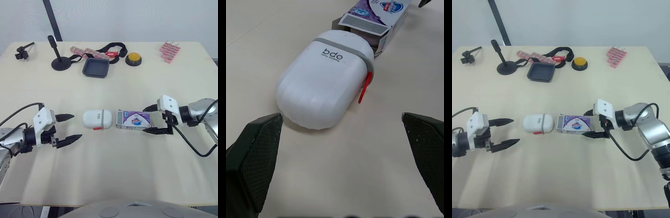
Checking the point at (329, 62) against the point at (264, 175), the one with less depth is the point at (264, 175).
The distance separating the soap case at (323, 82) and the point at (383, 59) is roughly 12cm.
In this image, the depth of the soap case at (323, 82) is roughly 14cm.
